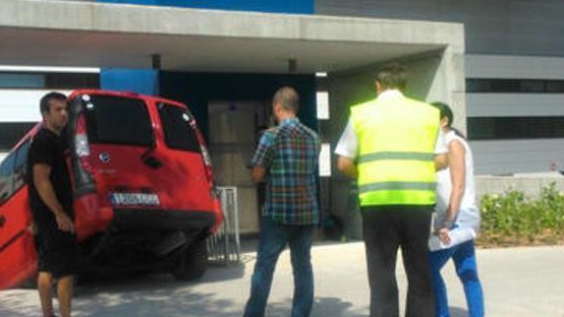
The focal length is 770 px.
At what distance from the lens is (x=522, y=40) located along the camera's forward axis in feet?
117

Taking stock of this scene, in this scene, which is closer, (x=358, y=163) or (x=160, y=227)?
(x=358, y=163)

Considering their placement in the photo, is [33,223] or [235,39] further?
[235,39]

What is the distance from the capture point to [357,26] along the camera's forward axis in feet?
32.8

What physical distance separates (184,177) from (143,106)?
810mm

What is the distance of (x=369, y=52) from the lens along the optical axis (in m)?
11.0

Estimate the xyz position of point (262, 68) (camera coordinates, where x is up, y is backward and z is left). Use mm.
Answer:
(1383, -11871, 308)

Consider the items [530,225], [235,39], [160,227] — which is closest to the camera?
[160,227]

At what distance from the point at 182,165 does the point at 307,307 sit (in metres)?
2.48

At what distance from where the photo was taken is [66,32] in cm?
828

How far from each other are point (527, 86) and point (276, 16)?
2922cm

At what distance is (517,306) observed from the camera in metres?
6.82

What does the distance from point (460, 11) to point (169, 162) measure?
2764 centimetres

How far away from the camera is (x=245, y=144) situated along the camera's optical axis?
40.9ft

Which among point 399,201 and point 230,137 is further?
point 230,137

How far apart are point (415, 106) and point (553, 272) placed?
4.60 m

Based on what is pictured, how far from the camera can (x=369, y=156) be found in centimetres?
484

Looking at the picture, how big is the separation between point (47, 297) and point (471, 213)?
303 centimetres

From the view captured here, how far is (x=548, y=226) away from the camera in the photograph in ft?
38.5

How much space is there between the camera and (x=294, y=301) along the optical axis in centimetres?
562

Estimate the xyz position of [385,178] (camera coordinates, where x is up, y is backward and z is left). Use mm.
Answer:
(-121, -4764, -625)

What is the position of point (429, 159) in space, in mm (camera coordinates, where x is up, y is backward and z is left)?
(-3, -4848, -902)

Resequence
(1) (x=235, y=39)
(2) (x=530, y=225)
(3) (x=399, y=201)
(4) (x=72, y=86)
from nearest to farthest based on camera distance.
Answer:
(3) (x=399, y=201)
(1) (x=235, y=39)
(2) (x=530, y=225)
(4) (x=72, y=86)
